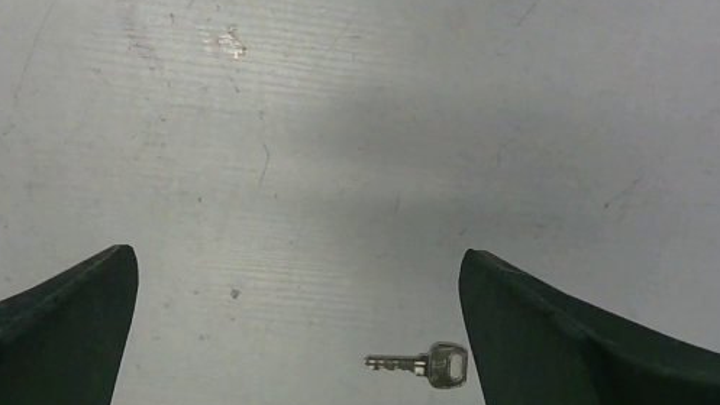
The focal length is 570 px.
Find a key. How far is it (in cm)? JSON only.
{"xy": [433, 363], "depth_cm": 29.5}
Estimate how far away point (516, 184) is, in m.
0.278
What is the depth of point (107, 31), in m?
0.278
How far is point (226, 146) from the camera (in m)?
0.284
